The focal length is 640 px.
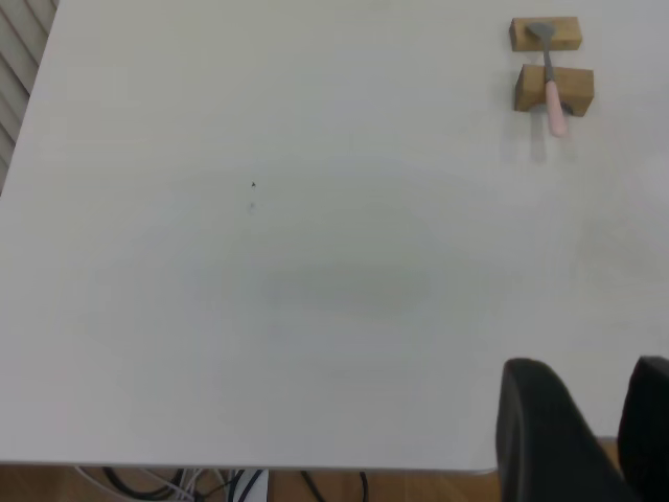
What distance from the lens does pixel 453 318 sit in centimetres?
51.1

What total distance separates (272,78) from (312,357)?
286mm

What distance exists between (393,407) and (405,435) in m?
0.022

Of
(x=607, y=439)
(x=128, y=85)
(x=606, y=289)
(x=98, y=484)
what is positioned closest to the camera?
(x=607, y=439)

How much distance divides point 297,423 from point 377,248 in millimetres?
159

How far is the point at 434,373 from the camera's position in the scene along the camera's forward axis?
1.614 ft

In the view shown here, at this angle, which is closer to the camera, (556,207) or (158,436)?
(158,436)

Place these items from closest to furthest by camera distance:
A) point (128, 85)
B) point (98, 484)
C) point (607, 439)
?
point (607, 439), point (128, 85), point (98, 484)

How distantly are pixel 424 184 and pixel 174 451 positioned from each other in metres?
0.301

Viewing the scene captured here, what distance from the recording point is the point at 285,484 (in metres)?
1.387

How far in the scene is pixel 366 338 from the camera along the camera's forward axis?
0.506 m

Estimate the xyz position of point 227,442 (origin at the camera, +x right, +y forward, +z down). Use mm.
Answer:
(-84, 474, 136)

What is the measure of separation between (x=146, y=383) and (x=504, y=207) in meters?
0.328

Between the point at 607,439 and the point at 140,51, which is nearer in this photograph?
the point at 607,439

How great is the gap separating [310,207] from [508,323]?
19.3 cm

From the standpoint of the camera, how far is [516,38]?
24.71 inches

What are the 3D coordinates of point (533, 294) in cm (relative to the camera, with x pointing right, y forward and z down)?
(15.5, 51.8, 2.9)

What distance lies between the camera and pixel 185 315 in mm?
520

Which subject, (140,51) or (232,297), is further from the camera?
(140,51)

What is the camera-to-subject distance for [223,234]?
1.810ft

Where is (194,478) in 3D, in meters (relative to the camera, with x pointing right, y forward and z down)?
(-0.313, 1.375, 0.469)

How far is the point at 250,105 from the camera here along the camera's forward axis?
2.013ft

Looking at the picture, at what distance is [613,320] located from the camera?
19.93 inches
